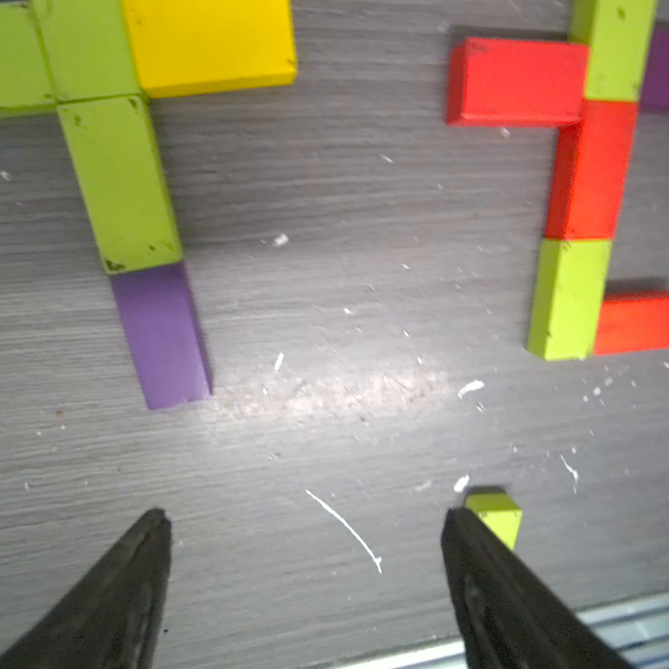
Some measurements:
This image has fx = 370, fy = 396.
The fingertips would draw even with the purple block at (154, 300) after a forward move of 85mm.
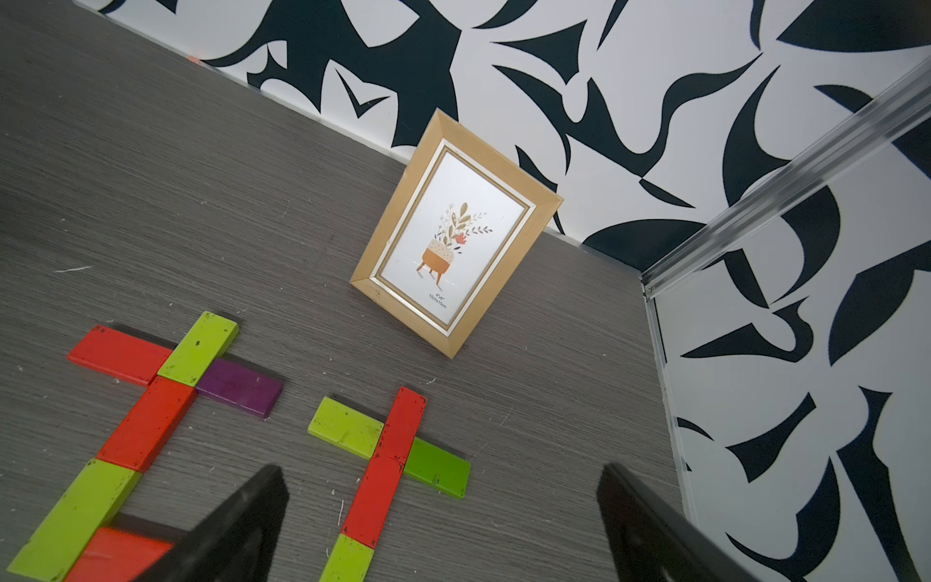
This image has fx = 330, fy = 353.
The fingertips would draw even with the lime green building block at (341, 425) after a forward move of 144mm.
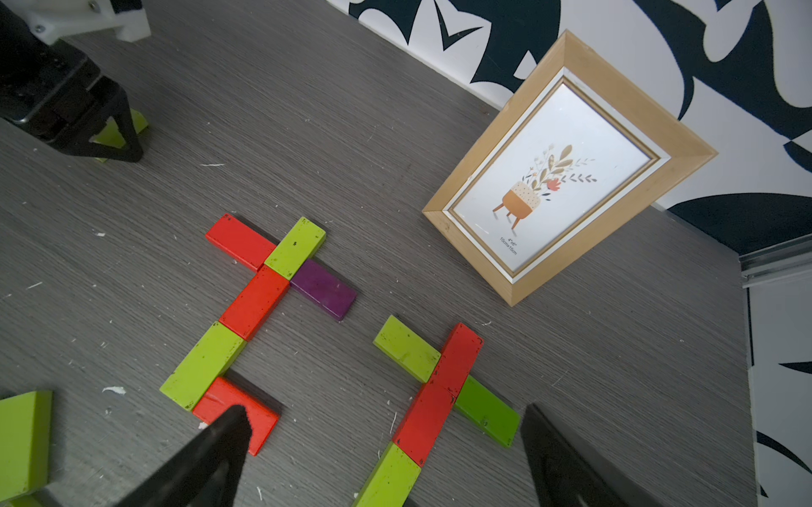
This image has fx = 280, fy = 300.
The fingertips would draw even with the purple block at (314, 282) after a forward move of 168mm.
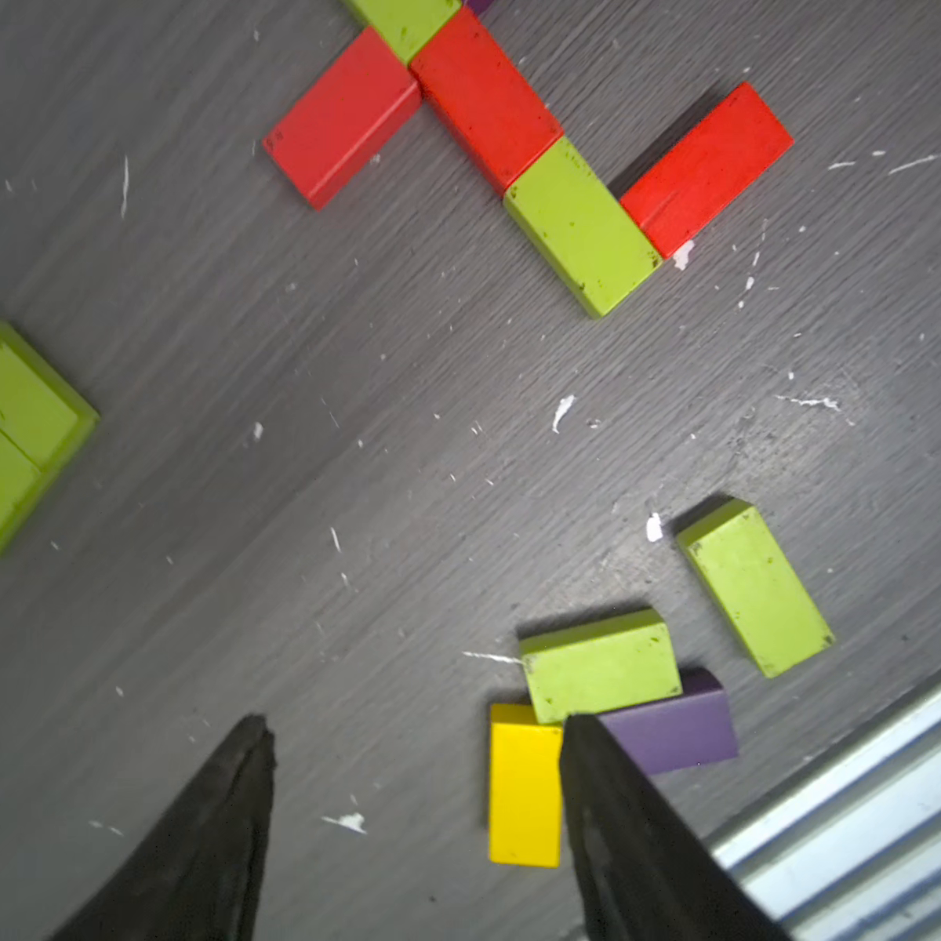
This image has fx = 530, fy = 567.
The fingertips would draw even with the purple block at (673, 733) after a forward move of 81mm.
